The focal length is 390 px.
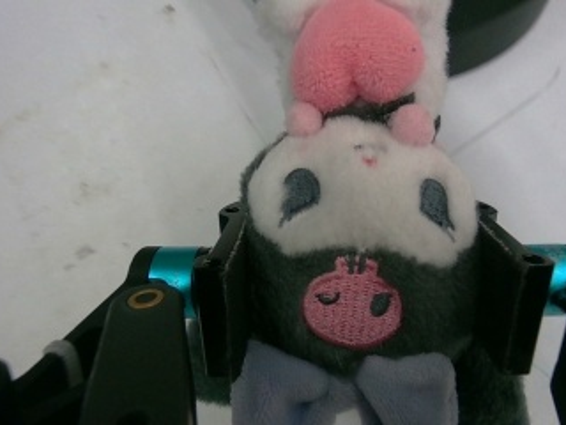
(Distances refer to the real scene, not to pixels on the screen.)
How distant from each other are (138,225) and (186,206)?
0.025m

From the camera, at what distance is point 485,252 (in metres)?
0.074

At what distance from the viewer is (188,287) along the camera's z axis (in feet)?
0.244

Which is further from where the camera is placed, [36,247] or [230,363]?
[36,247]

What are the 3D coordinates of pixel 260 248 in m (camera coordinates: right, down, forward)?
(-0.004, 0.007, 0.070)

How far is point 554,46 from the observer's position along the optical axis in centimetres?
17.1

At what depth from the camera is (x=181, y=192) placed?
18.9cm

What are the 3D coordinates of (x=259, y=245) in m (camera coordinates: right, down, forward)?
(-0.004, 0.006, 0.070)

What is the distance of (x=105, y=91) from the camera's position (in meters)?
0.220

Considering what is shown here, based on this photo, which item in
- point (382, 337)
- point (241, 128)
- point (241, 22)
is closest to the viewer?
point (382, 337)

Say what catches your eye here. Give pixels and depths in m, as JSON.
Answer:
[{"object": "plush toy", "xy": [354, 266], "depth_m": 0.062}]

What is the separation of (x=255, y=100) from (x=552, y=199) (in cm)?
14.3

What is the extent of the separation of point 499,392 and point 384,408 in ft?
0.089

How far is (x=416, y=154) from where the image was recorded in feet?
0.222

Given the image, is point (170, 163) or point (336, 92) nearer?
point (336, 92)

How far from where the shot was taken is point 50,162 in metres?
0.212

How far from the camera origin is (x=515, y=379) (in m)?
0.072

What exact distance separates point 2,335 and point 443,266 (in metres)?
0.203
